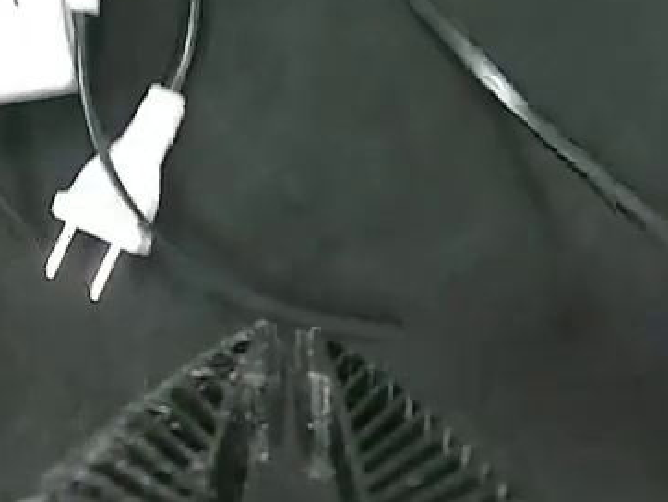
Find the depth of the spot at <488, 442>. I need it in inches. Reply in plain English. The camera is separated from the spot at <488, 442> by 9.6 in.
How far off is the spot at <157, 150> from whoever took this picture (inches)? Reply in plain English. The spot at <157, 150> sits 8.4 in from the camera.
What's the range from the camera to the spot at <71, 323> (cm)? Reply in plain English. Looking through the camera, the spot at <71, 323> is about 22.2 cm away.
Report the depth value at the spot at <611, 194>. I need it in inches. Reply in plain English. The distance from the camera to the spot at <611, 194> is 9.1 in.
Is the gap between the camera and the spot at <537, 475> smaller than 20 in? yes
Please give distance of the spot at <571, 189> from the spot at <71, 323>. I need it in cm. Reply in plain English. The 3D distance between the spot at <571, 189> and the spot at <71, 323> comes to 14.0 cm.
